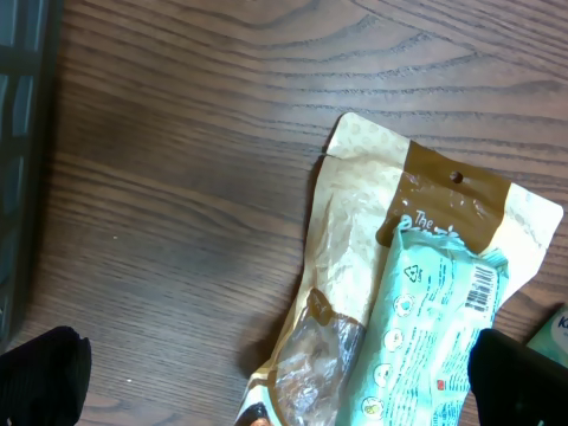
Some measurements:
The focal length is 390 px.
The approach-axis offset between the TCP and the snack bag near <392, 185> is 129 millimetres.
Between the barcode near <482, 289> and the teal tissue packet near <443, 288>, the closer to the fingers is the teal tissue packet.
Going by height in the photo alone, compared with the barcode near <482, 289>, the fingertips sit lower.
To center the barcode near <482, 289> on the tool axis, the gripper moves 120 millimetres right and 59 millimetres down.
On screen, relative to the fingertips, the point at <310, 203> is higher.
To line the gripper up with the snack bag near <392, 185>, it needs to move 70 millimetres right.
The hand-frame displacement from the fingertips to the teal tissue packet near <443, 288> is 95 millimetres right, 54 millimetres down and 96 millimetres forward.
